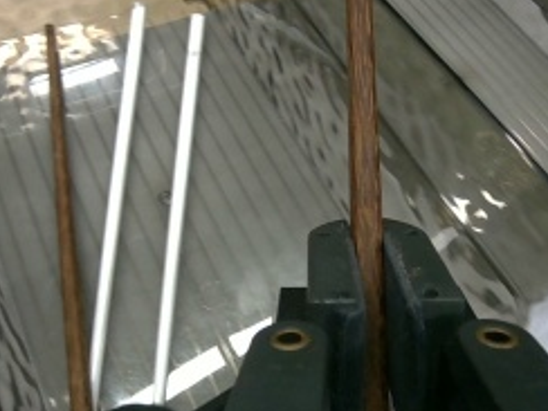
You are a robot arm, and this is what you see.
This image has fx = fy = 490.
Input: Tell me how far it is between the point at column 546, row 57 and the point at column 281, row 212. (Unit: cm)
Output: 21.5 cm
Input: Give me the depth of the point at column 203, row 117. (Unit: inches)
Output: 10.4 in
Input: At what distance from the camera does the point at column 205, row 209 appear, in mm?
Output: 237 mm
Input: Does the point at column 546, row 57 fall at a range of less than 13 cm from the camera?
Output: no
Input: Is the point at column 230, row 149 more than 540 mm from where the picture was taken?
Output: no
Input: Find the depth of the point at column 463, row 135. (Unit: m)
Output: 0.199 m
